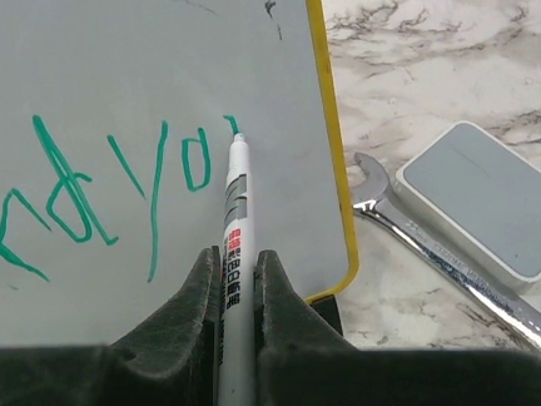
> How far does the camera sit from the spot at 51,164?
That's 19.2 cm.
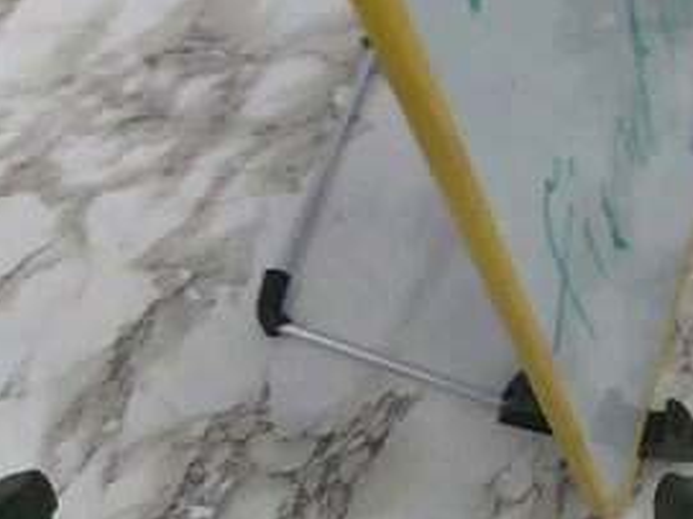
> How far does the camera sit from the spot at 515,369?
That's 38.3 cm.
